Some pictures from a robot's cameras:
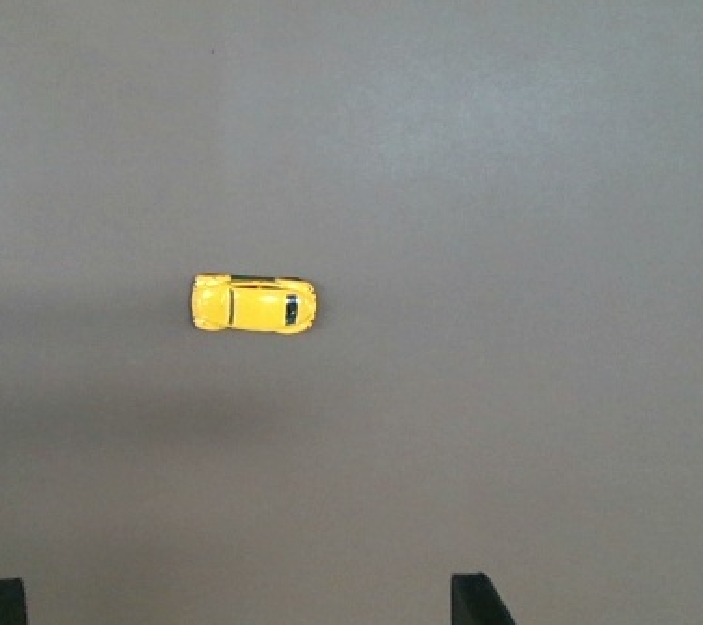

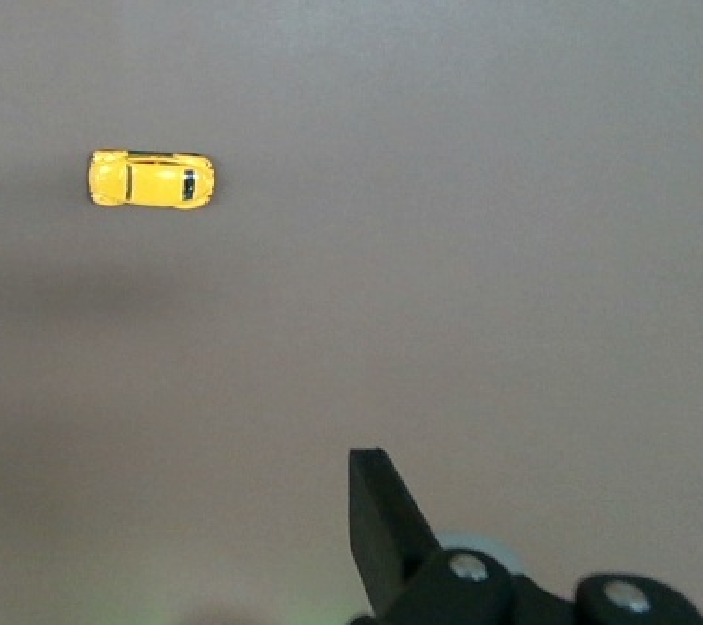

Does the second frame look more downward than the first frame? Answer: Yes
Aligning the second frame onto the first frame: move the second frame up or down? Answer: Down
